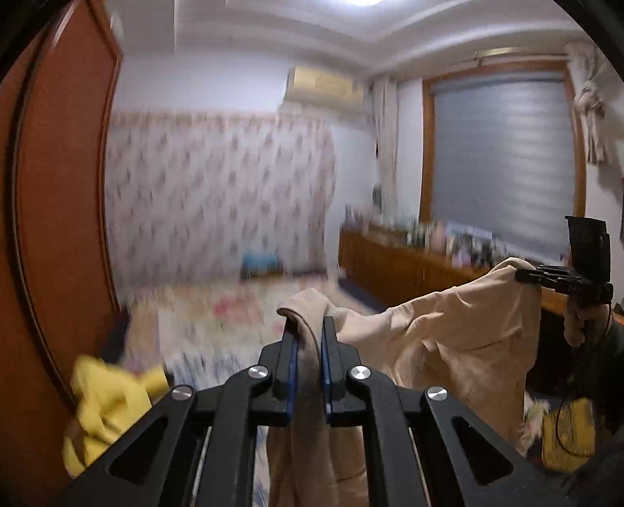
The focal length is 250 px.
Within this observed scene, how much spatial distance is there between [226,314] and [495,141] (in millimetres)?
2260

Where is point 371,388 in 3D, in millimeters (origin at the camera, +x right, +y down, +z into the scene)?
(17, 39, 63)

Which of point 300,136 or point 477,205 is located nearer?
point 477,205

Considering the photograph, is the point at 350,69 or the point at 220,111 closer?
the point at 220,111

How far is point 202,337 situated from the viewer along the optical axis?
1.007 meters

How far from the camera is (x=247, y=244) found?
225.4cm

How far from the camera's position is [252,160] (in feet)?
6.837

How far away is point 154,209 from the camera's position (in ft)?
5.833

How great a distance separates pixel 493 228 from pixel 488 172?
451mm

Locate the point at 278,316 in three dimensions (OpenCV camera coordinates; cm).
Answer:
(-17.8, 33.4, 128.3)

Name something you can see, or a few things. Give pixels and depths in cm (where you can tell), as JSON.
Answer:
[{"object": "bed", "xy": [216, 335], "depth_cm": 105.2}, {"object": "window blind", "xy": [500, 160]}, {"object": "wooden sideboard", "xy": [395, 265], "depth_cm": 197.4}, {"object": "beige garment", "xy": [455, 339]}, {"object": "yellow plush toy", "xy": [107, 403]}]

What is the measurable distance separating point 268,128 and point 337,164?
2.671 ft

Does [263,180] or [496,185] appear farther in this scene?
[263,180]

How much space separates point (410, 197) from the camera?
2266 millimetres

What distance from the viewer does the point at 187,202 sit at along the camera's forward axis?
1.910 meters

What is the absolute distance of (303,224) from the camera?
7.975 feet

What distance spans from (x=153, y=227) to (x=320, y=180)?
1619 millimetres

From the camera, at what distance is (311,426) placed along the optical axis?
0.088 meters
